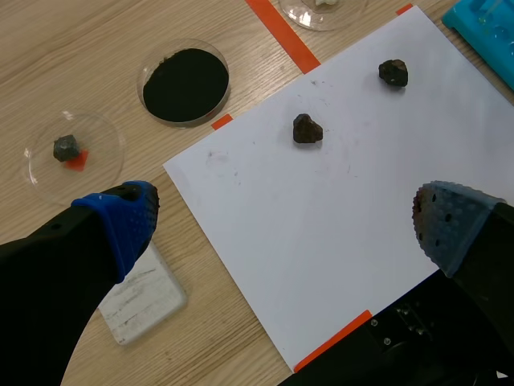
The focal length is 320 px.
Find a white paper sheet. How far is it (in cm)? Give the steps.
Pixel: (307, 224)
Opposite edges: (226, 266), (500, 94)
Size in pixels = √((500 - 226)² + (266 - 94)²) = 324 px
Physical size ≈ 29.7 cm
Distance from the camera = focal length · physical size / size in pixels = 320 · 29.7 / 324 = 29.3 cm
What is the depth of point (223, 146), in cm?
29.2
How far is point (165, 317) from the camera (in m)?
0.252
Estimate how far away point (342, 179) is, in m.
0.280
